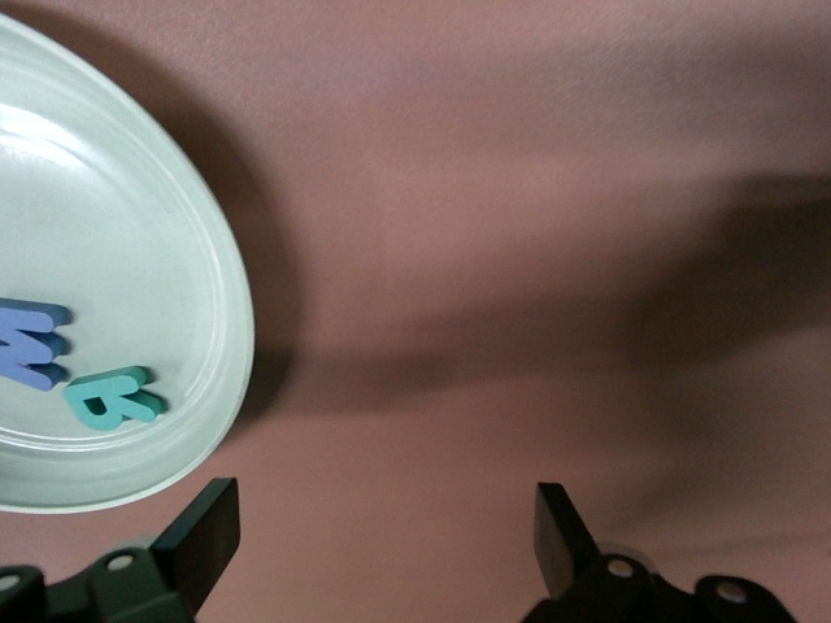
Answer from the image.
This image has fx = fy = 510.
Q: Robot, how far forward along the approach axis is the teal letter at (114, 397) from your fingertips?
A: About 51 millimetres.
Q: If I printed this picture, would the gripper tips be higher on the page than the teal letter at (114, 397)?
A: No.
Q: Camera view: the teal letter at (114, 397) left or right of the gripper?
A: The teal letter at (114, 397)? left.
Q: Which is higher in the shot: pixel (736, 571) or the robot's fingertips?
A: The robot's fingertips are higher in the shot.
